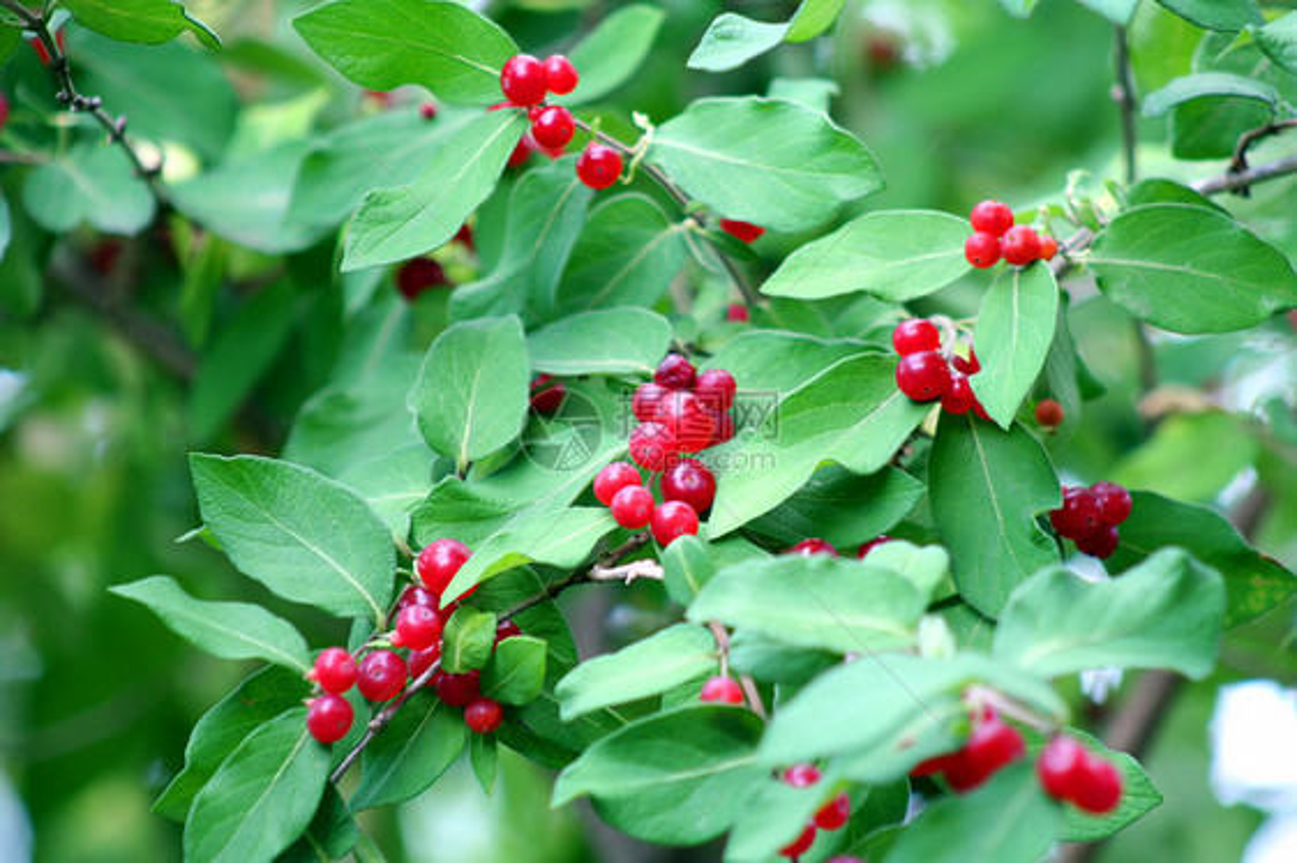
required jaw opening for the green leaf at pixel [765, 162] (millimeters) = 19
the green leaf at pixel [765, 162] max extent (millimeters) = 36
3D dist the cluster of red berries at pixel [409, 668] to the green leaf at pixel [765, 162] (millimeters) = 95
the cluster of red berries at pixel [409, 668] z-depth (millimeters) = 250
